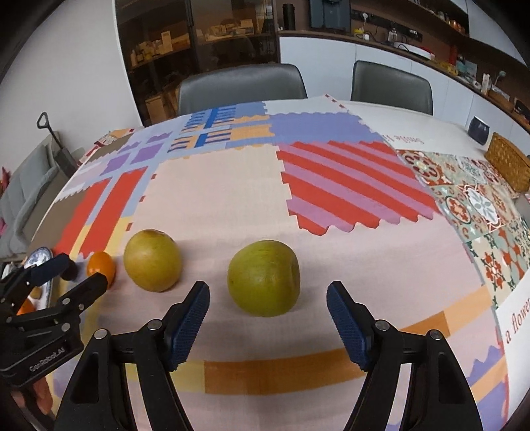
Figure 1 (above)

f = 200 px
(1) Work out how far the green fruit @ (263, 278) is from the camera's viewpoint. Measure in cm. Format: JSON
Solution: {"estimate_cm": 10.7}
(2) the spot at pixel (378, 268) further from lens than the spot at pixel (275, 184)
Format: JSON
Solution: {"estimate": false}
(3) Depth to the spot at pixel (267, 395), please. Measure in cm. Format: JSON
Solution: {"estimate_cm": 9.8}
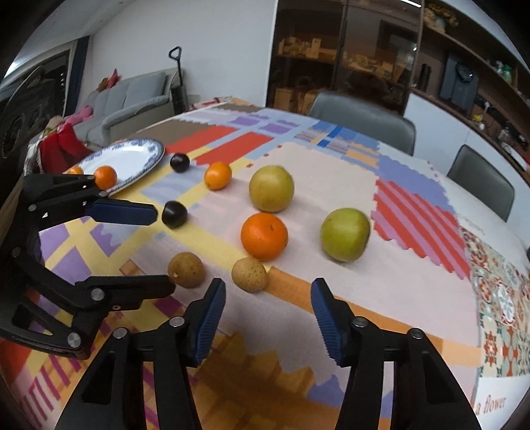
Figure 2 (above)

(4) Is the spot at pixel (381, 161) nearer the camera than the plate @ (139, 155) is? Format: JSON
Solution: {"estimate": false}
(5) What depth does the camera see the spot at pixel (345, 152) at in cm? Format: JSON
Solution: {"estimate_cm": 38.7}
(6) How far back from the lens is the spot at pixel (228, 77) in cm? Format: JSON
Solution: {"estimate_cm": 141.9}
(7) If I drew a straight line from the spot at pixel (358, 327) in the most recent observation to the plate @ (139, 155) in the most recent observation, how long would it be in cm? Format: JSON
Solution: {"estimate_cm": 39.1}
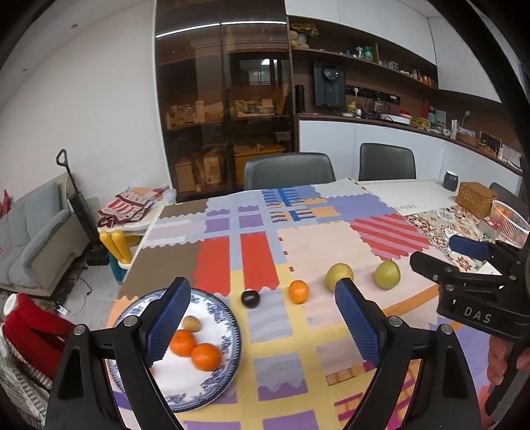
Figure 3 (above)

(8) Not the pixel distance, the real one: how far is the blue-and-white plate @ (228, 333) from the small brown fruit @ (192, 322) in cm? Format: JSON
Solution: {"estimate_cm": 5.5}
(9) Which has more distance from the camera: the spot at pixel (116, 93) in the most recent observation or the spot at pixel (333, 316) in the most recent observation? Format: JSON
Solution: {"estimate": "spot at pixel (116, 93) in the most recent observation"}
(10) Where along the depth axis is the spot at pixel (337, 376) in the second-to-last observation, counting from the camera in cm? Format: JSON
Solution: {"estimate_cm": 11.1}
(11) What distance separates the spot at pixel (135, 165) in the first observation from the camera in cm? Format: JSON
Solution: {"estimate_cm": 30.4}
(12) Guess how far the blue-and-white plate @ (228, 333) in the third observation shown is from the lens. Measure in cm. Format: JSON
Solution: {"estimate_cm": 25.2}
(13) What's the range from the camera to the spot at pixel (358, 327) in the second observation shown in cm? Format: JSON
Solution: {"estimate_cm": 7.3}
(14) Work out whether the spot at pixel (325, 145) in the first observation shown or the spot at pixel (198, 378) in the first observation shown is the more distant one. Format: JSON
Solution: {"estimate": "spot at pixel (325, 145) in the first observation shown"}
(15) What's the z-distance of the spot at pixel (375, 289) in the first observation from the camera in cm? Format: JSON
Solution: {"estimate_cm": 14.0}
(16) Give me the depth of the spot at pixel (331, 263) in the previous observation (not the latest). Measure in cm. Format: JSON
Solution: {"estimate_cm": 18.4}
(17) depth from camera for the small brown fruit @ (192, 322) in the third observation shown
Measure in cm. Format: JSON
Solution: {"estimate_cm": 25.5}
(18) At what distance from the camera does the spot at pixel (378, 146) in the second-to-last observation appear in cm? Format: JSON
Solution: {"estimate_cm": 46.8}
